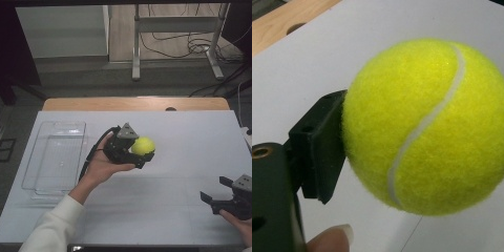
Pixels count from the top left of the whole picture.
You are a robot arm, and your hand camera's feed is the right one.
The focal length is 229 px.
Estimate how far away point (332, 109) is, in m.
0.089
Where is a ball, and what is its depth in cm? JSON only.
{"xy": [429, 126], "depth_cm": 7.3}
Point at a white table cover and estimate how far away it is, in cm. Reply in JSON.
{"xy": [267, 89], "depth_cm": 27.6}
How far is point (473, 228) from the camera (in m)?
0.207
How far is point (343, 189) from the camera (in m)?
0.218
